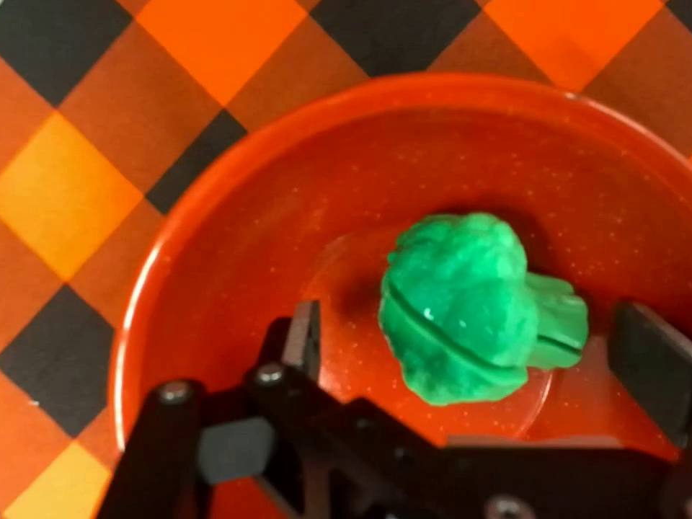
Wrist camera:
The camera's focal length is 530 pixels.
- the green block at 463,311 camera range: 128 mm
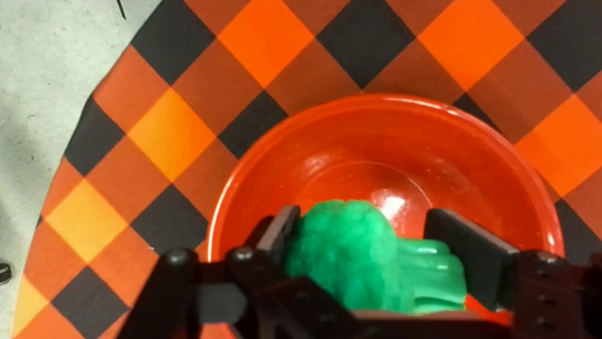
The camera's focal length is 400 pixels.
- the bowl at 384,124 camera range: 199 mm
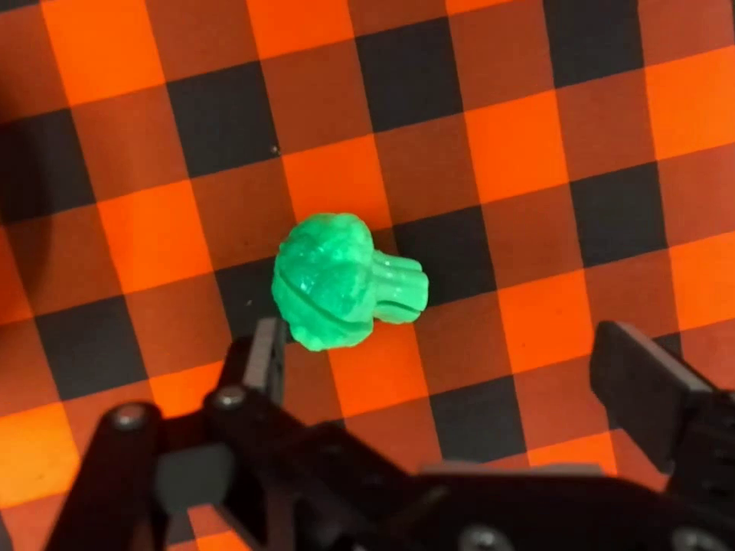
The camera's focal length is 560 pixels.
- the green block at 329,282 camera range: 207 mm
